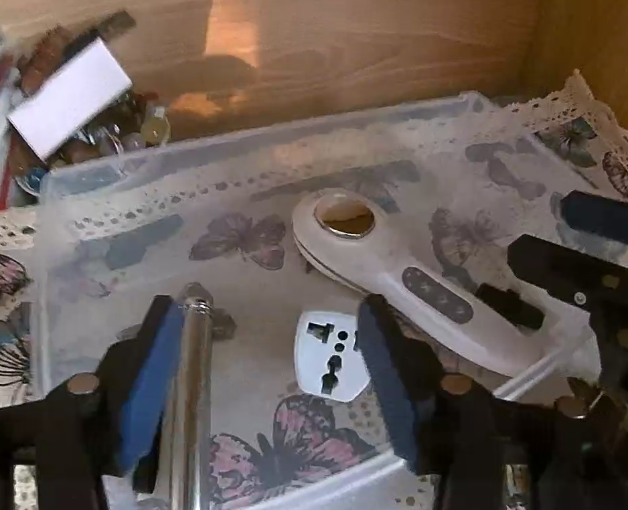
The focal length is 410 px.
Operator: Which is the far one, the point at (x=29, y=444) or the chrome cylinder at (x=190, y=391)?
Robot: chrome cylinder at (x=190, y=391)
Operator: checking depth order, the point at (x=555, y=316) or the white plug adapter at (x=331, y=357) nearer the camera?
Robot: white plug adapter at (x=331, y=357)
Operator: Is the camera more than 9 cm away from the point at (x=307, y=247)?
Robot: yes
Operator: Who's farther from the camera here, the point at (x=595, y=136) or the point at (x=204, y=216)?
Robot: point at (x=595, y=136)
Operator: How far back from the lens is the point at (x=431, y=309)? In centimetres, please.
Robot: 19.0
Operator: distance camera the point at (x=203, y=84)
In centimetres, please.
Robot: 28.3
